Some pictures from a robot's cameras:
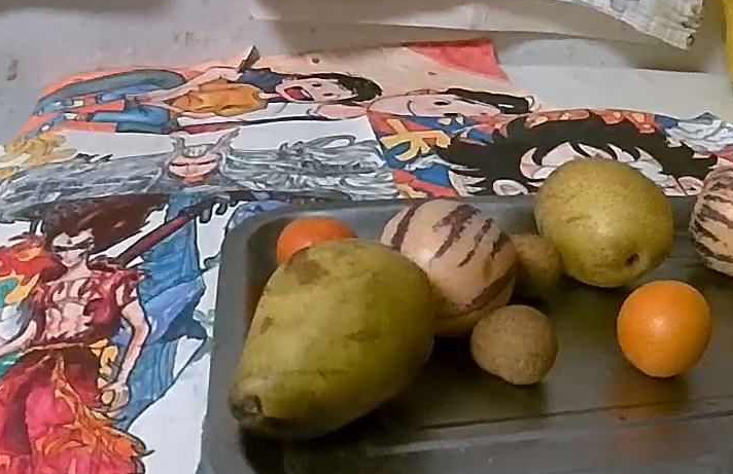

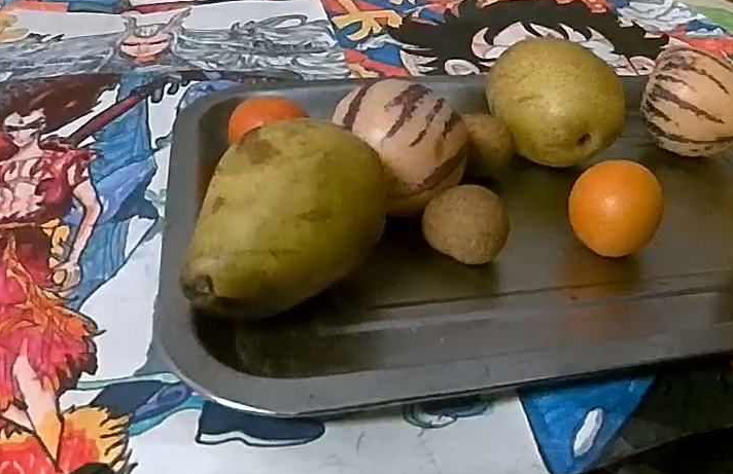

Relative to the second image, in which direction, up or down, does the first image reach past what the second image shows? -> Up
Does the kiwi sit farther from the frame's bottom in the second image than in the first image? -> Yes
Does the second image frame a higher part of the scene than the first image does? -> No
